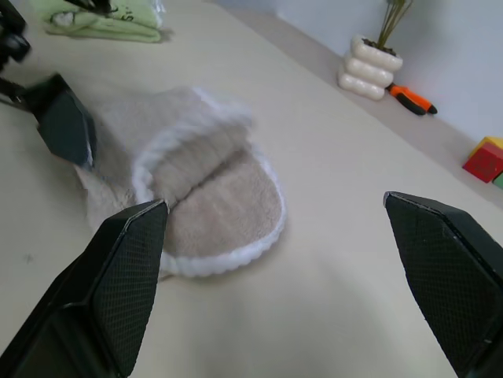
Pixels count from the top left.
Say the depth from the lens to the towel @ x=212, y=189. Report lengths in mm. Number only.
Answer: 214
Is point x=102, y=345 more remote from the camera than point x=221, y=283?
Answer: No
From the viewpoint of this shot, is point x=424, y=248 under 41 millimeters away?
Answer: No
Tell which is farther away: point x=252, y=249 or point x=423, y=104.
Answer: point x=423, y=104
